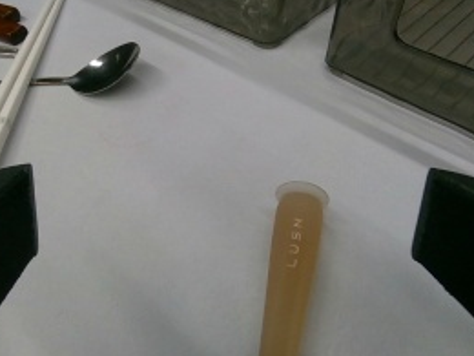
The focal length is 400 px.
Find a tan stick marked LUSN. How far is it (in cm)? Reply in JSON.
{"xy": [288, 280], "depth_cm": 13.4}
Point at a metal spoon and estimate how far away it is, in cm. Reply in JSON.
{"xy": [90, 72], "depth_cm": 23.4}
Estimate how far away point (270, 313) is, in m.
0.131
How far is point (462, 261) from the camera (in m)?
0.078
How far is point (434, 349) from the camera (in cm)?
12.6
